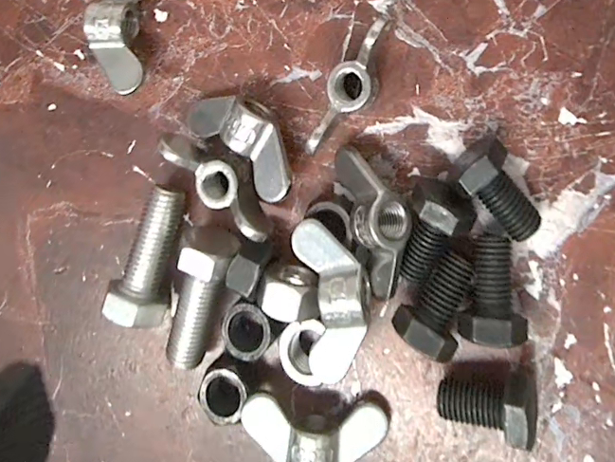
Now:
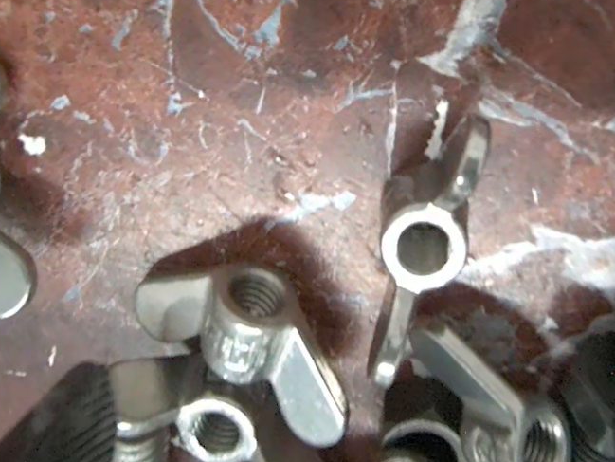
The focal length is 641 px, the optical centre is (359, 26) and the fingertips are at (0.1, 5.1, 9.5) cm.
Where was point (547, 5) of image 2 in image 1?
out of view
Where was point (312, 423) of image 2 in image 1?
[269, 187]
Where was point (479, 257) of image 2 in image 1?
[382, 122]
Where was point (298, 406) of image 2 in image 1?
[263, 175]
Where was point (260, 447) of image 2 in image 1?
[237, 198]
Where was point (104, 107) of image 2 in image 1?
[203, 1]
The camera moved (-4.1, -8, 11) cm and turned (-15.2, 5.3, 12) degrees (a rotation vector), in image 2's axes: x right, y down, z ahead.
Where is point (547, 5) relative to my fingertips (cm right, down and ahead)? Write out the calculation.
In image 1: out of view, so can't triangulate
Depth: about 12.9 cm
Right of the camera = (x - centre x) * depth / focal length = (547 - 359) * 12.9 / 641 = 3.8 cm
Down from the camera = (y - centre y) * depth / focal length = (5 - 26) * 12.9 / 641 = -0.4 cm
Offset = (right, down, depth) - fingertips = (3.8, -0.4, 12.9) - (0.1, 5.1, 9.5) = (3.7, -5.5, 3.4) cm
Between the fingers? no
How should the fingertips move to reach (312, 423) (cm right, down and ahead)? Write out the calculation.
In image 1: (269, 187)
Lens distortion: small
Without the rotation = (269, 187) rotated by (15.2, -5.3, -12) degrees = (229, 37)
Shift in y = 37 - 423 = -386 px
Pixels from centre = 37 - 26 = 11 px
Depth = (focal length * move down - pixels from centre * move ahead) / shift = (641 * (-8) - 11 * 11) / (-386) = (-5128 - 121) / (-386) = -5249 / (-386) = 13.6 cm
Right of the camera: about -1.0 cm
Down from the camera: about 7.9 cm
Offset = (right, down, depth) - fingertips = (-1.0, 7.9, 13.6) - (0.1, 5.1, 9.5) = (-1.1, 2.8, 4.1) cm
Between the fingers? no
